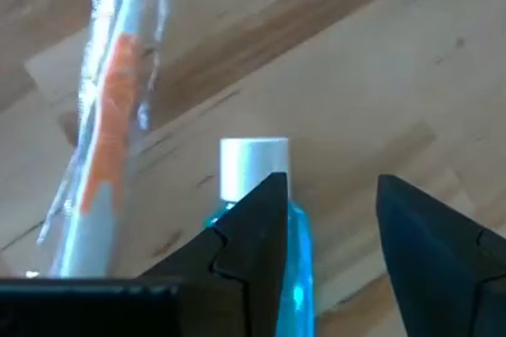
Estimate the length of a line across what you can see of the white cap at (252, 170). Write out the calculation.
Physical span: about 2.5 cm
Edge pixels: (218, 170), (289, 170)
Span in the image = 289 - 218 = 71 px
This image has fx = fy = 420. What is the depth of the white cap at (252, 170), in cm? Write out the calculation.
Depth = focal length * physical span / span in the image = 420 * 2.5 / 71 = 14.8 cm
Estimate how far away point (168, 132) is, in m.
0.144
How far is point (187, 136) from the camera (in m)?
0.145
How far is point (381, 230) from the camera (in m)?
0.098
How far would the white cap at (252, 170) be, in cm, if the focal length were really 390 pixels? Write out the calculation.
Depth = focal length * physical span / span in the image = 390 * 2.5 / 71 = 13.7 cm
